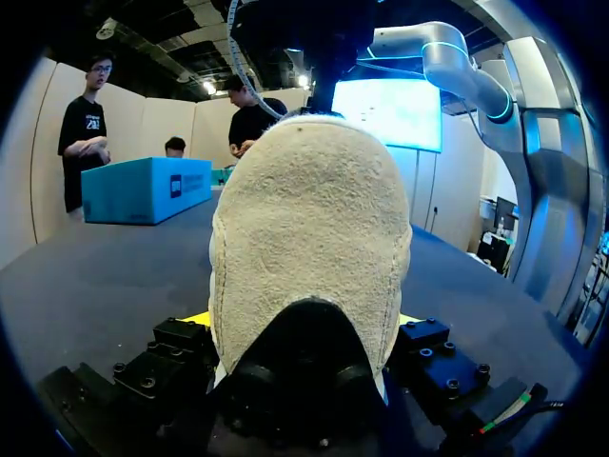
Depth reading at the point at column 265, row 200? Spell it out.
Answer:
seven centimetres
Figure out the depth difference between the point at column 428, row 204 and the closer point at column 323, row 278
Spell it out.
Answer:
two hundred three centimetres
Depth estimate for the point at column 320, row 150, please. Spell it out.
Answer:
six centimetres
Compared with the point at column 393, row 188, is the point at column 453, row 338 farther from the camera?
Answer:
yes
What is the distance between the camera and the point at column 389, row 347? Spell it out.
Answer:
seven centimetres
